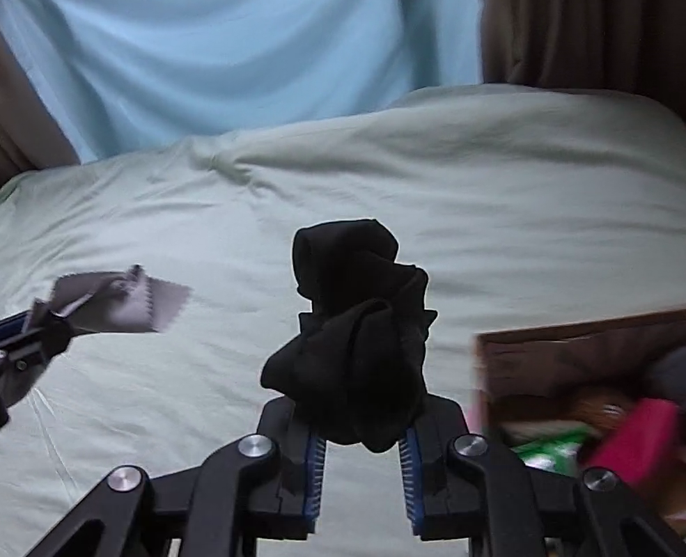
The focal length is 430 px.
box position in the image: [559, 343]
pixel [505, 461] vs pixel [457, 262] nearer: Pixel [505, 461]
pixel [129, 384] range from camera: 470 millimeters
